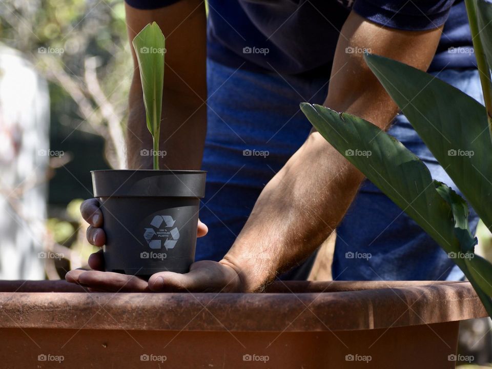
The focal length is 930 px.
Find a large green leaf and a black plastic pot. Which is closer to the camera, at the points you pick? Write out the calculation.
Large green leaf: at (388, 169), depth ≈ 90.8 cm
Black plastic pot: at (149, 218), depth ≈ 104.0 cm
Depths: 90.8 < 104.0
Closer to the camera: large green leaf
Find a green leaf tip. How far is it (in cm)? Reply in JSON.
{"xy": [151, 78], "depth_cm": 103.4}
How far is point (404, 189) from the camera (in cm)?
90.9
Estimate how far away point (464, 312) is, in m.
1.00
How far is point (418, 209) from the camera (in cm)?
90.8
